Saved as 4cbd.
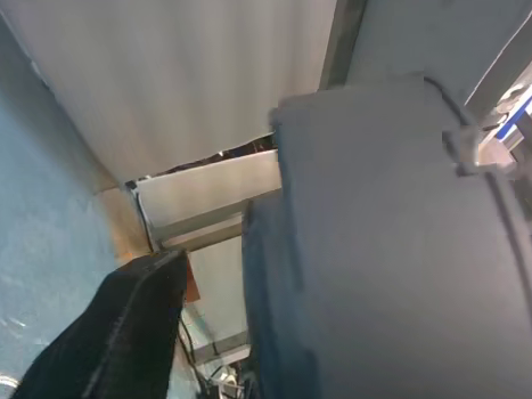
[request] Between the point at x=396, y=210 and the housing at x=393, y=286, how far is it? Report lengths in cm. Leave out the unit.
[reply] 1.1
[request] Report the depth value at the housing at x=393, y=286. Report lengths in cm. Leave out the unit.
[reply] 6.2
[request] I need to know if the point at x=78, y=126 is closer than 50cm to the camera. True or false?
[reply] false
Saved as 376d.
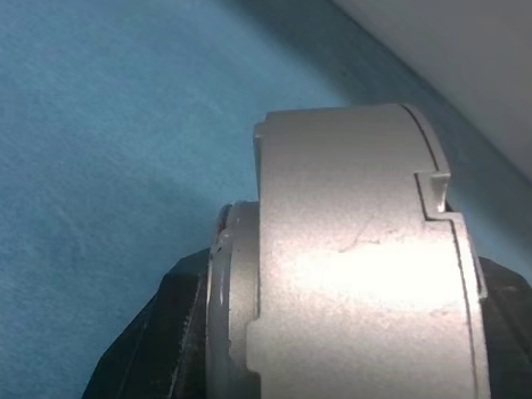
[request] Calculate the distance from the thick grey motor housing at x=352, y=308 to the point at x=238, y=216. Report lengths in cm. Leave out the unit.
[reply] 3.0
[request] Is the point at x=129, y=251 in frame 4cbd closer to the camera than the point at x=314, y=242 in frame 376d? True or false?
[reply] false
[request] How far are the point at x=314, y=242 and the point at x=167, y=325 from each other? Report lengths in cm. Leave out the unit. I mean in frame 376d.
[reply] 2.6
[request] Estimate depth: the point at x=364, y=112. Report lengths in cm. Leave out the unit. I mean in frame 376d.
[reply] 8.6
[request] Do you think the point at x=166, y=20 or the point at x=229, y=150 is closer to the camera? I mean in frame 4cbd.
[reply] point at x=166, y=20
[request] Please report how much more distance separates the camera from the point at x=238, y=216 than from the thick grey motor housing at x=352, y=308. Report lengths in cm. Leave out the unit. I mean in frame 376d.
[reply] 2.2
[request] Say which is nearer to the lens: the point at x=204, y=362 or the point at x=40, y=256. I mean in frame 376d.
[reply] point at x=204, y=362
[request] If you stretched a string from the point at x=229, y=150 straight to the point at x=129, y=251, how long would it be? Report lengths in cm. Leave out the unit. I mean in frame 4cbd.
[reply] 32.7
